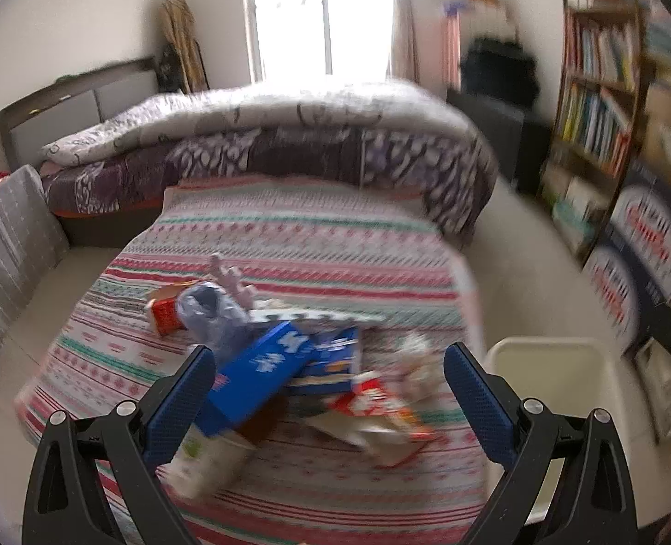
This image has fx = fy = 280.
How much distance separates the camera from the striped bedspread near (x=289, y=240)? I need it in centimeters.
44.6 centimeters

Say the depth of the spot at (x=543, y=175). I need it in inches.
38.5 inches

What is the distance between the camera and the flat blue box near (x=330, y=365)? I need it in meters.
0.224 meters

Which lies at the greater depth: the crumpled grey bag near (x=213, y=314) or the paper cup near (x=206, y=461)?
the crumpled grey bag

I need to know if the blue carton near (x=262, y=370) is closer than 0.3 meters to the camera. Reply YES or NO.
YES

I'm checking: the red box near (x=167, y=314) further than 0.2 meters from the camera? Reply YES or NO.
YES

